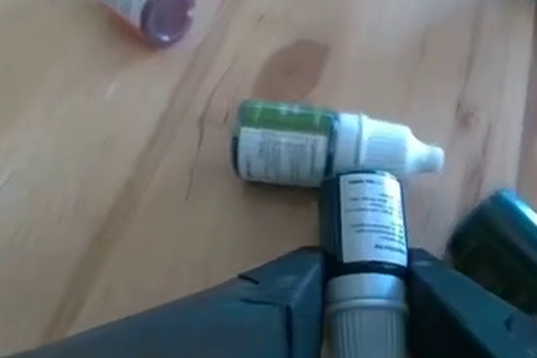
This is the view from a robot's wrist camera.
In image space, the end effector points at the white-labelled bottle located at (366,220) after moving up.
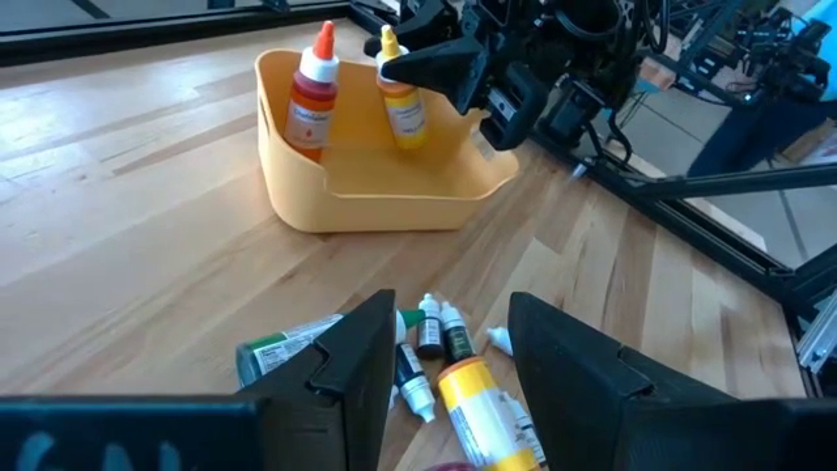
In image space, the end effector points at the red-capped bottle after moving up.
